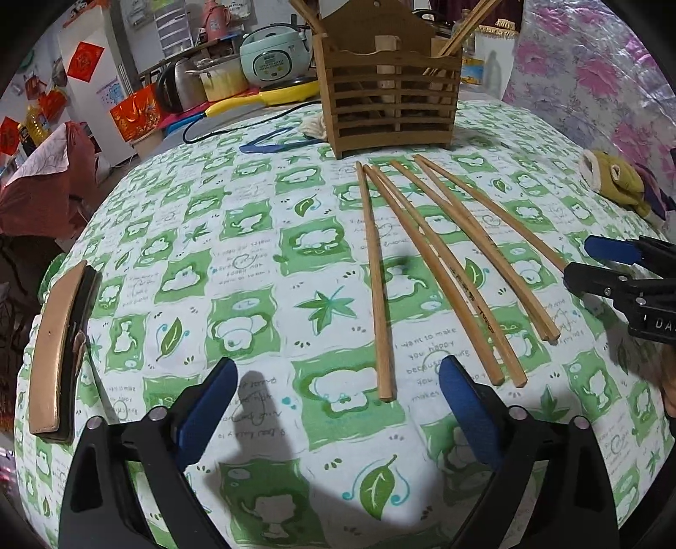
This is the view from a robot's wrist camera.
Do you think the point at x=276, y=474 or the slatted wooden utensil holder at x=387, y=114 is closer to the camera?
The point at x=276, y=474
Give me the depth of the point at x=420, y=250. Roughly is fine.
Approximately 6 inches
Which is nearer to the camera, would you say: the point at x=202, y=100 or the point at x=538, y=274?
The point at x=538, y=274
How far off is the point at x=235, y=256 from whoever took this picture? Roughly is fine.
Approximately 7 inches
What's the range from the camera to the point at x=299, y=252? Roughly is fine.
Approximately 7 inches
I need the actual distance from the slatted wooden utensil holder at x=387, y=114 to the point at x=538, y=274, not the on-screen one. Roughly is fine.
Approximately 8 inches
